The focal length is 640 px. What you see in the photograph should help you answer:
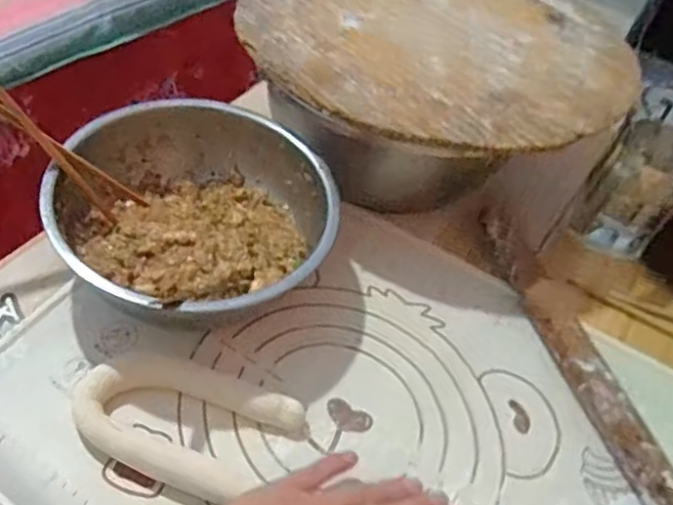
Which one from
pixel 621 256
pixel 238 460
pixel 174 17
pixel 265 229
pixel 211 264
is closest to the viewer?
pixel 238 460

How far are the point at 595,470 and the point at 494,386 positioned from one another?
0.274ft

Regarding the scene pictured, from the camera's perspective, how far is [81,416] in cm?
43.4

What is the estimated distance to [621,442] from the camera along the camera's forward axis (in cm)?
50.0

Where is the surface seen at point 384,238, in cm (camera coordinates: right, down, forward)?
(3.9, -1.3, 61.6)

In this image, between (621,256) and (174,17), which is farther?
(174,17)

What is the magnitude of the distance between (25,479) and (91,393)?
0.240 ft

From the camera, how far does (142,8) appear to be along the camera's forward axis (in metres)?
0.938

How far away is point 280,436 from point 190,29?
80.5cm

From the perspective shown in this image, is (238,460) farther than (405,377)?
No

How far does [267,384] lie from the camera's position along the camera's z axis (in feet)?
1.600

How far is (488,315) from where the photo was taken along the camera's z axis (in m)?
0.578

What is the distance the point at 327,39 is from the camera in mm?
582

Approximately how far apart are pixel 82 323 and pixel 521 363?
1.148 ft

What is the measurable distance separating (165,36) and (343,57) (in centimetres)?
57.4

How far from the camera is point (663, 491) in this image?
48.2 cm

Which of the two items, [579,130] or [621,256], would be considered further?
[621,256]

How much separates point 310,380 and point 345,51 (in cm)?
28.6

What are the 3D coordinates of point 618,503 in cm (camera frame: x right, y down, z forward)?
(18.4, 17.0, 49.0)

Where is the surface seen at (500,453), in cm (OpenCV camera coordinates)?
(11.2, 14.4, 49.9)

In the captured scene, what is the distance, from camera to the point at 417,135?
51.3 centimetres

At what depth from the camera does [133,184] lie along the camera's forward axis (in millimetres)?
579

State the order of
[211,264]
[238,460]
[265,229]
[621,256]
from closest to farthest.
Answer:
[238,460] < [211,264] < [265,229] < [621,256]
